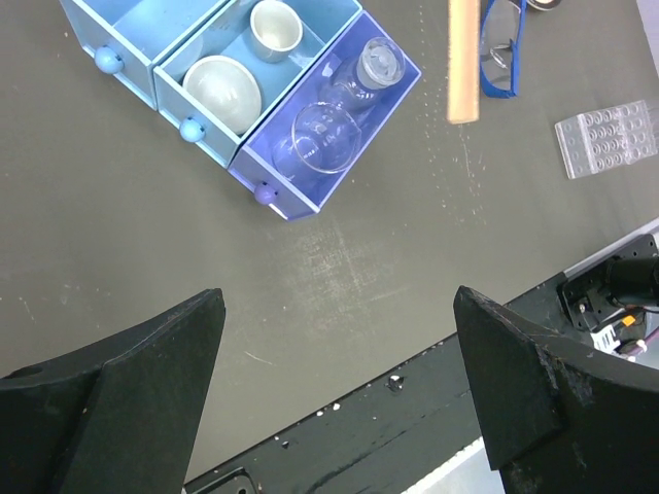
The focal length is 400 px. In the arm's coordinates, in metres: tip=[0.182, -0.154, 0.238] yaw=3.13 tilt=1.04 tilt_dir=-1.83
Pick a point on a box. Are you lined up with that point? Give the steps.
Box: pixel (154, 31)
Spot straight below the gripper: (243, 297)
Offset right in the picture ≈ -0.084 m
Offset up in the picture ≈ 0.225 m
Picture right, in the arm's axes = (cos(yaw), sin(yaw)) = (cos(3.13), sin(3.13)) = (-1.000, 0.012)
Picture up, in the arm's axes = (-sin(yaw), cos(yaw)) = (-0.012, -1.000)
Move = offset right × picture right + offset up × picture up = -0.084 × (-1.000, 0.012) + 0.225 × (-0.012, -1.000) = (0.081, -0.226) m
Target = tip + move = (0.182, -0.154) + (0.081, -0.226) = (0.263, -0.380) m
Distance to move = √(0.081² + (-0.226)²) = 0.240 m
Lined up (within 0.02 m)? 0.240 ≥ 0.02, so no
